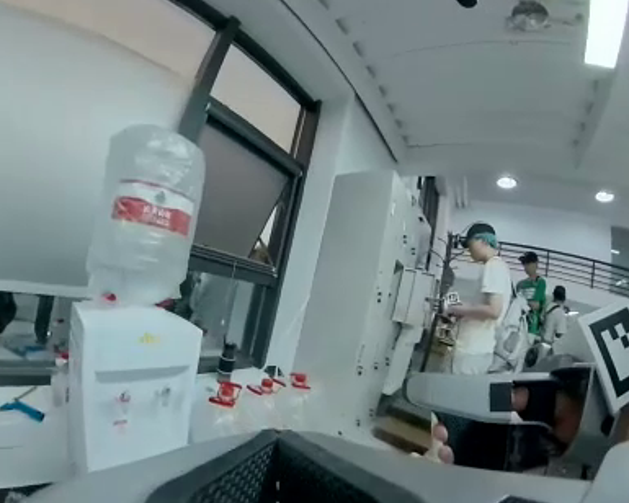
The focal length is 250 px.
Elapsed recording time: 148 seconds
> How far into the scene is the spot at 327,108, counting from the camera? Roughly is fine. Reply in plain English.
2.1 meters.
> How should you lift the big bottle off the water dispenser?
Firmly, keeping it upright to avoid spills.
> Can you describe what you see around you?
I'm in a bright indoor space with a white water dispenser on the left, topped by a large clear bottle, beside dark-framed windows. Several clear containers with red tops stand next to it, and tall pale cabinets are beyond them. On the right, a few people are standing near a railing, and part of a black-and-white marker shows at the edge.
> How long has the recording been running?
148 seconds.
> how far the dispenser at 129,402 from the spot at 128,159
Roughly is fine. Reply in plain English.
That's roughly 0.6 meters.
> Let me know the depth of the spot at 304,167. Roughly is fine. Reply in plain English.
Its depth is about 2.0 meters.
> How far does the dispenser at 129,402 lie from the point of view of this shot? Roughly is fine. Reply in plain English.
Maybe 0.4 meters.
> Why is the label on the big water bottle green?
It isn't green; the label is mainly red and white.
